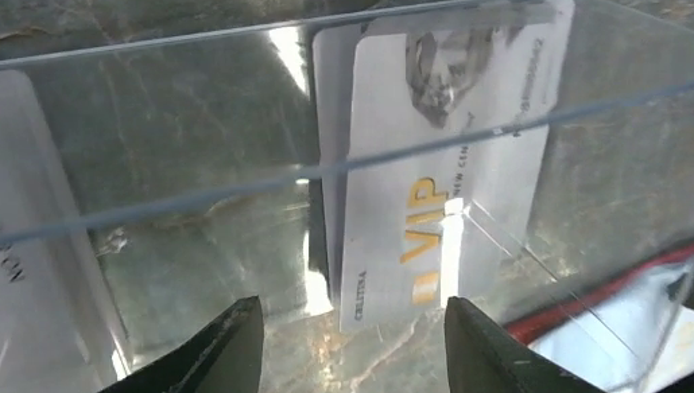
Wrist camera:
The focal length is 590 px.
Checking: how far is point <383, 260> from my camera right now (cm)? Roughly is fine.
16
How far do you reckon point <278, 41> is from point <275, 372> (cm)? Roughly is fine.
11
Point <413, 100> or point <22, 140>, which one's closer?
point <22, 140>
